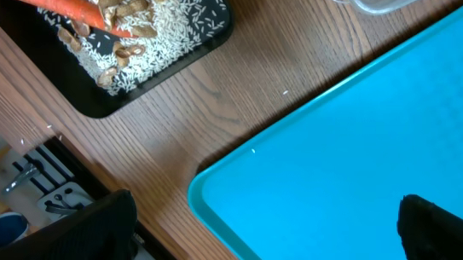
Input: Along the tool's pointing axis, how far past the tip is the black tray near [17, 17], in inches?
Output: 8.4in
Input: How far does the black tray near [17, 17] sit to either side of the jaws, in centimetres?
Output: 24.9cm to the left
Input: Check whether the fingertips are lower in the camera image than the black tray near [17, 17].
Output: yes
